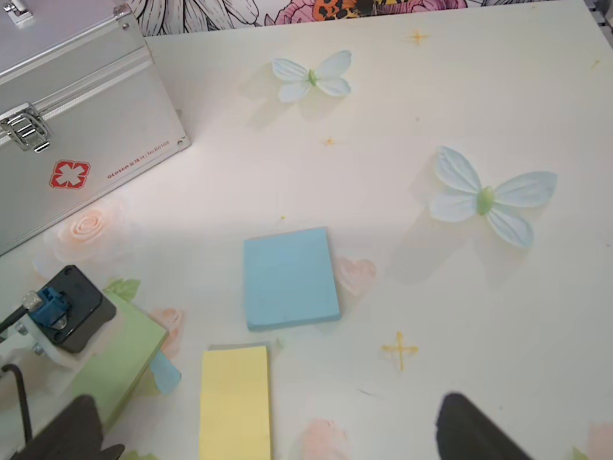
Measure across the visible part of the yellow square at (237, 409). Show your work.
Physical span ≈ 5.2 cm
Edge pixels: (201, 411), (269, 409)
Apparent span = sqrt((269 - 201)^2 + (411 - 409)^2) = 68 px
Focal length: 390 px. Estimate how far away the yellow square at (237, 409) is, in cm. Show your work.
Distance from the camera = focal length * physical span / apparent span = 390 * 5.2 / 68 = 29.8 cm
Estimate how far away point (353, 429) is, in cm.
28.5
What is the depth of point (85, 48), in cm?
34.1
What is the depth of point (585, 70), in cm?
44.0
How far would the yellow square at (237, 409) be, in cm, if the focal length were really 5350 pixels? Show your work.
Distance from the camera = focal length * physical span / apparent span = 5350 * 5.2 / 68 = 409.1 cm
